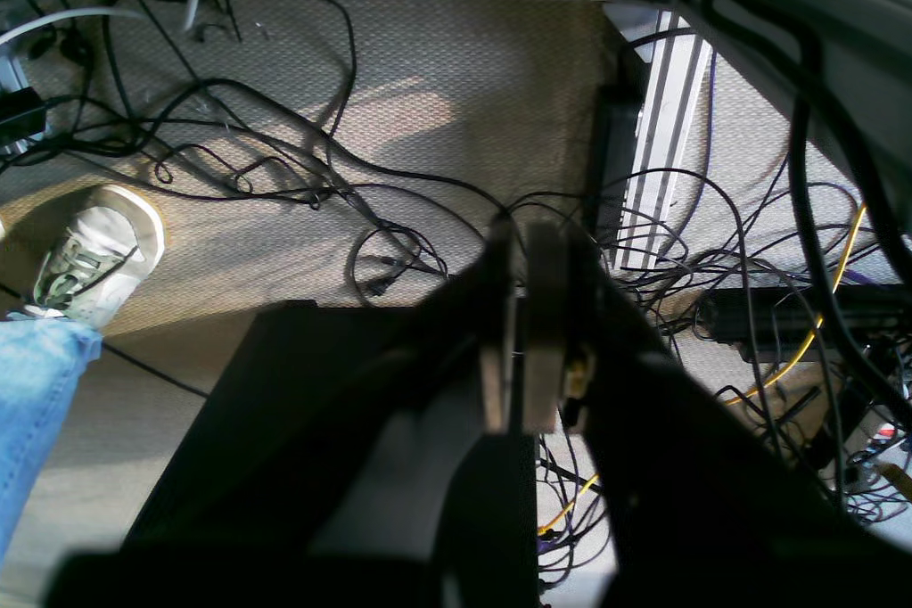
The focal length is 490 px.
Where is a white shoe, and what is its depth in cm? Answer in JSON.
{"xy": [104, 254], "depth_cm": 65.4}
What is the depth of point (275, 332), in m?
0.74
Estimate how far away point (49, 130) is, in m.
0.61
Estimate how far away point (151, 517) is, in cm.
49.6
